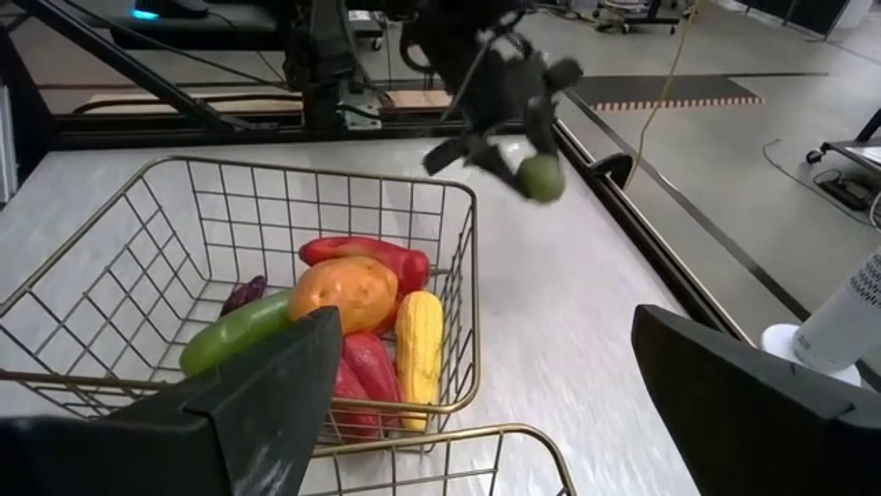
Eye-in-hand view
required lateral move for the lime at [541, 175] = right
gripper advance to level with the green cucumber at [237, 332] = 19.9 centimeters
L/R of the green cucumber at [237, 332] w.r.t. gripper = left
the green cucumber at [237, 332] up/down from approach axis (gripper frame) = 12.1 centimeters down
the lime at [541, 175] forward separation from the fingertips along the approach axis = 34.1 centimeters
